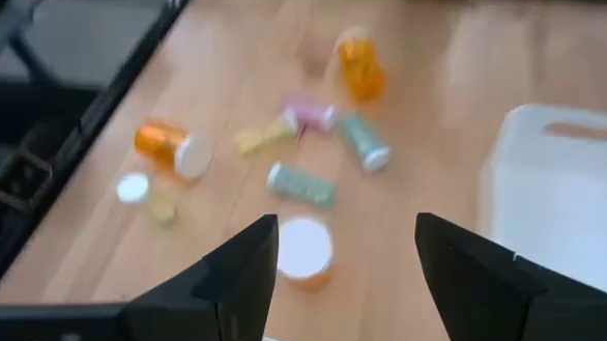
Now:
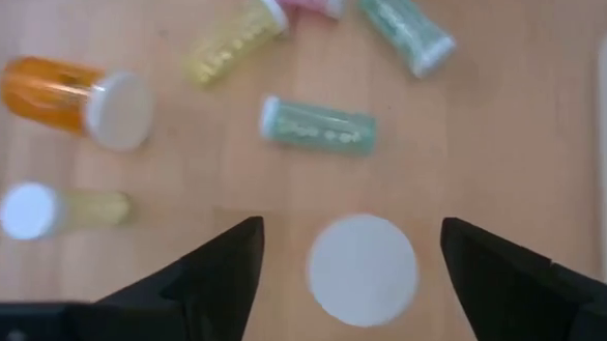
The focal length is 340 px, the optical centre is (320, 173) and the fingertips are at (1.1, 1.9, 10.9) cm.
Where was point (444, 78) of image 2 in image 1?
[385, 174]
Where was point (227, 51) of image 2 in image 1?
[260, 139]
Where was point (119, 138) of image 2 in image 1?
[186, 171]
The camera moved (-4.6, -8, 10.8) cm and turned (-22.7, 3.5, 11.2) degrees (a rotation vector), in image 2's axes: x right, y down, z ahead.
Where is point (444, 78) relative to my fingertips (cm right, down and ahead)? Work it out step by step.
In image 1: (385, 174)
Lens distortion: small
Without the rotation = (385, 174) rotated by (22.7, -3.5, -11.2) degrees = (353, 21)
Parallax in x = 353 - 444 = -91 px
Pixels from centre = 353 - 320 = 33 px
Depth = (focal length * move right - pixels from centre * move ahead) / parallax = (340 * (-4.6) - 33 * 10.8) / (-91) = (-1564 - 356.4) / (-91) = -1920.4 / (-91) = 21.1 cm
Right of the camera = (x - centre x) * depth / focal length = (444 - 320) * 21.1 / 340 = 7.7 cm
Down from the camera = (y - centre y) * depth / focal length = (78 - 173) * 21.1 / 340 = -5.9 cm
Offset = (right, down, depth) - fingertips = (7.7, -5.9, 21.1) - (1.1, 1.9, 10.9) = (6.6, -7.8, 10.2) cm
Between the fingers? no
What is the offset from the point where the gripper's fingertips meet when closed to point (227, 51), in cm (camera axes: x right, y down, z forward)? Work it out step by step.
In image 1: (260, 139)
Lens distortion: small
Without the rotation = (260, 139) rotated by (22.7, -3.5, -11.2) degrees = (209, 6)
Parallax in y = 6 - 51 = -45 px
Pixels from centre = 6 - 173 = -167 px
Depth = (focal length * move down - pixels from centre * move ahead) / parallax = (340 * (-8) - (-167) * 10.8) / (-45) = (-2720 - (-1803.6)) / (-45) = -916.4 / (-45) = 20.4 cm
Right of the camera = (x - centre x) * depth / focal length = (227 - 320) * 20.4 / 340 = -5.6 cm
Down from the camera = (y - centre y) * depth / focal length = (51 - 173) * 20.4 / 340 = -7.3 cm
Offset = (right, down, depth) - fingertips = (-5.6, -7.3, 20.4) - (1.1, 1.9, 10.9) = (-6.7, -9.2, 9.5) cm
Between the fingers? no
